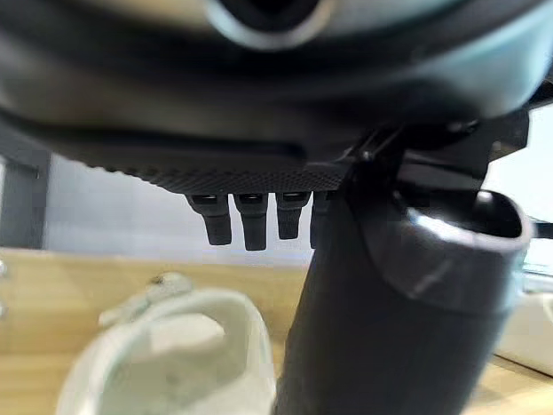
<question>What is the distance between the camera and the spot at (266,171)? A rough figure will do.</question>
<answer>~7 cm</answer>
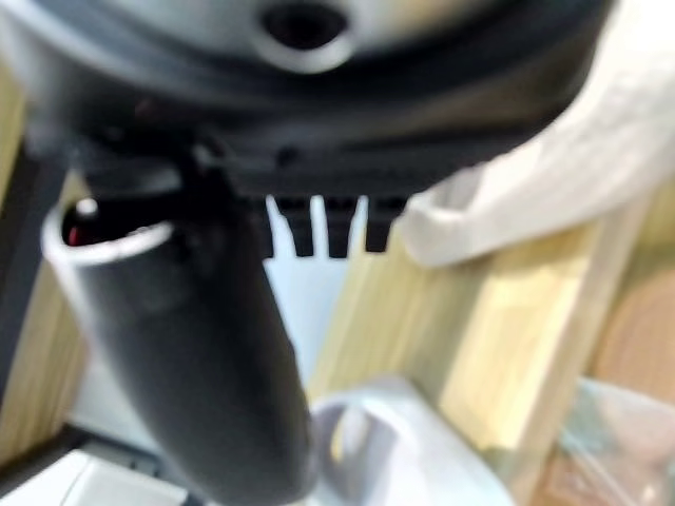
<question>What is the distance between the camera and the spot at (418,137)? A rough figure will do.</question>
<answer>~5 cm</answer>
